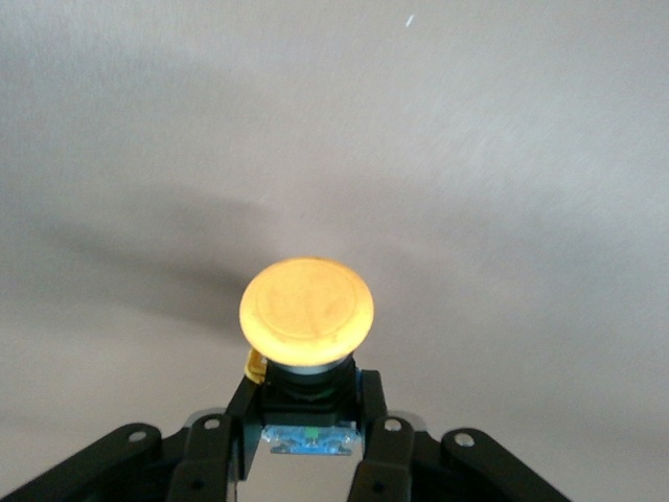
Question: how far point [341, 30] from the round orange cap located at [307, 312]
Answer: about 14.2 cm

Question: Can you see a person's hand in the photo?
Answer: No, there's no hand in view.

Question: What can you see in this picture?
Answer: My black gripper is at the bottom of the view, with a round yellow-orange disc-shaped object on a dark base between its fingers, against a plain grey surface.

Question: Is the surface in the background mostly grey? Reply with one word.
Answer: Yes

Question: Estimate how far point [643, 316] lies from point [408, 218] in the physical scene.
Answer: about 16.7 cm

